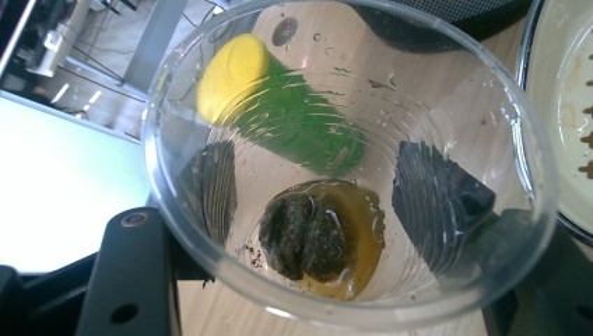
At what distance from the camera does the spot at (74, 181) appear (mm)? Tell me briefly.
In this image, the depth of the spot at (74, 181) is roughly 1330 millimeters.
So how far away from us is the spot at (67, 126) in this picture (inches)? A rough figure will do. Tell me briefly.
From where the picture was taken, the spot at (67, 126) is about 52 inches away.
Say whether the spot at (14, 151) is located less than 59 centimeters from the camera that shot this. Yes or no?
no
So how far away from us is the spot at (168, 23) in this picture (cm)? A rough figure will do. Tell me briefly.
The camera sees the spot at (168, 23) at a depth of 173 centimeters.
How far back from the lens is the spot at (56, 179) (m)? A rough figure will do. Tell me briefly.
The camera sees the spot at (56, 179) at a depth of 1.29 meters.
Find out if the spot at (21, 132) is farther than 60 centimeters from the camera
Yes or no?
yes
